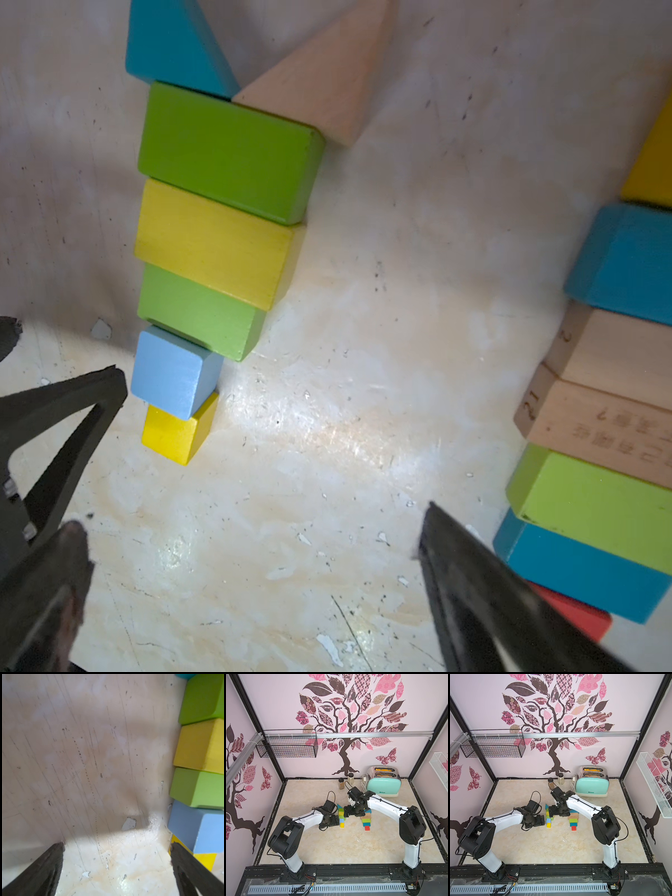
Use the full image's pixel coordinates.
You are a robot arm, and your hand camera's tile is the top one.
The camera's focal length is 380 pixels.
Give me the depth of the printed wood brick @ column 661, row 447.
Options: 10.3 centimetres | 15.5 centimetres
15.5 centimetres

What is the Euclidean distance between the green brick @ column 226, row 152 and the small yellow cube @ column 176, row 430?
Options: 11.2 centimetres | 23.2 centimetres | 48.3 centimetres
11.2 centimetres

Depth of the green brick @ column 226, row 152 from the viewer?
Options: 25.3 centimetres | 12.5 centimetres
12.5 centimetres

